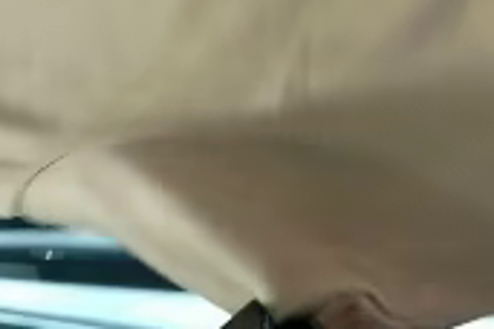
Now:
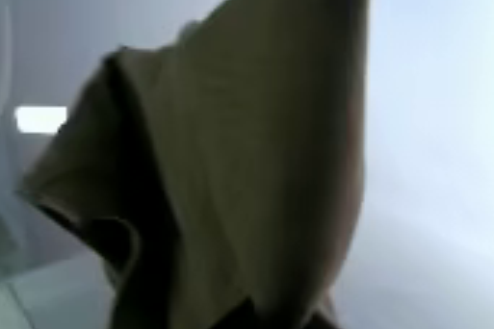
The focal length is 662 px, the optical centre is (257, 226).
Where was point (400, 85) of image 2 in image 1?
out of view
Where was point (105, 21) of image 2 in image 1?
out of view
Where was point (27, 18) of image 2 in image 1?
out of view
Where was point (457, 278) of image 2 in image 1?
out of view
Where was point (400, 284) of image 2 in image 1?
out of view
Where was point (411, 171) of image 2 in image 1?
out of view
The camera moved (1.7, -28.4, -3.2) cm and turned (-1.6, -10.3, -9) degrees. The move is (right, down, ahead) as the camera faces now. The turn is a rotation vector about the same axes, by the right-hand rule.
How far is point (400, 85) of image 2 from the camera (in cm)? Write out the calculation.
In image 1: out of view, so can't triangulate
Depth: about 23.0 cm
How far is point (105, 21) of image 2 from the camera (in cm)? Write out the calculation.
In image 1: out of view, so can't triangulate
Depth: about 37.9 cm
